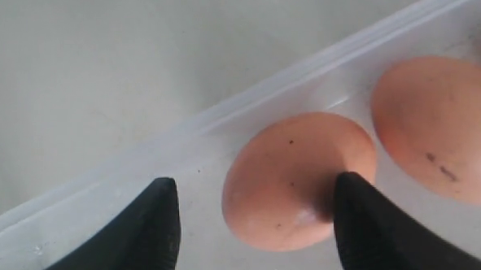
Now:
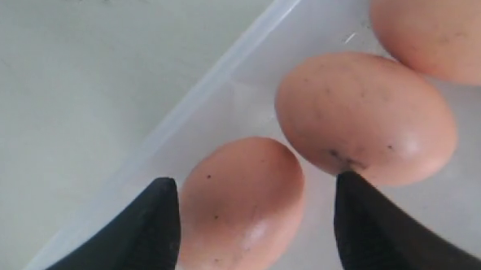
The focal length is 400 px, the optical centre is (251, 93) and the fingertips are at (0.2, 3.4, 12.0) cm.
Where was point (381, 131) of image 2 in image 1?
out of view
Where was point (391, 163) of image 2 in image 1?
out of view
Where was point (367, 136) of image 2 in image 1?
[474, 153]
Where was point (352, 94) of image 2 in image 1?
[478, 111]
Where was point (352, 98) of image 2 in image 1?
[477, 115]
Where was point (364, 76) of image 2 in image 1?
out of view
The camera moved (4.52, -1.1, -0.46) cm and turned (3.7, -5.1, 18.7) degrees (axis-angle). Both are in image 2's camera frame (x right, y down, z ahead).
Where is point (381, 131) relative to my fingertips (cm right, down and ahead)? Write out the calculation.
Same point in image 1: out of view, so can't triangulate
Depth by eye ~ 11.6 cm
Right of the camera = (x - centre x) * depth / focal length = (381 - 251) * 11.6 / 400 = 3.8 cm
Down from the camera = (y - centre y) * depth / focal length = (131 - 93) * 11.6 / 400 = 1.1 cm
Offset = (right, down, depth) - fingertips = (3.8, 1.1, 11.6) - (0.2, 3.4, 12.0) = (3.6, -2.3, -0.4) cm
Between the fingers? no
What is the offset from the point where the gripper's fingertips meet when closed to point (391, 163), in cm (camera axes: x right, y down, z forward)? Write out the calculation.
Same point in image 1: out of view, so can't triangulate
Depth by eye ~ 11.5 cm
Right of the camera = (x - centre x) * depth / focal length = (391 - 251) * 11.5 / 400 = 4.0 cm
Down from the camera = (y - centre y) * depth / focal length = (163 - 93) * 11.5 / 400 = 2.0 cm
Offset = (right, down, depth) - fingertips = (4.0, 2.0, 11.5) - (0.2, 3.4, 12.0) = (3.8, -1.4, -0.5) cm
Between the fingers? maybe
